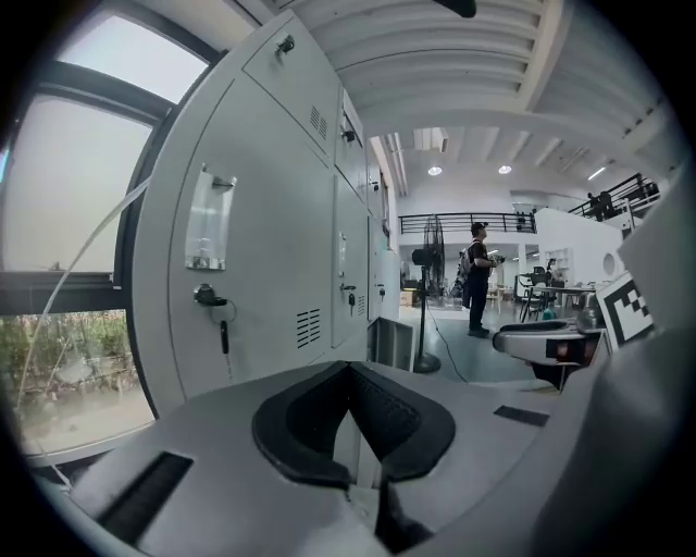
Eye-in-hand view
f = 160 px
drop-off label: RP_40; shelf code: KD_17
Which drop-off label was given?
The drop-off label is RP_40.

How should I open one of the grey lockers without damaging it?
Turn the key gently in its lock, then pull the door open slowly without forcing it.

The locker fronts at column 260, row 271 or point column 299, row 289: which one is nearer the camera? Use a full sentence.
Between the locker fronts at column 260, row 271 and point column 299, row 289, the one more in the foreground is the locker fronts at column 260, row 271.

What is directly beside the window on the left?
The grey lockers

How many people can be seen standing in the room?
One person

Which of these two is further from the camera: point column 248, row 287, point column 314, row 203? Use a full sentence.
Comparing point column 314, row 203 and point column 248, row 287, the more distant object is point column 314, row 203.

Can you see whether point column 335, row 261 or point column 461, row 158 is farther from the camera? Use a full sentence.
Of point column 335, row 261 and point column 461, row 158, the one farther from the camera is point column 461, row 158.

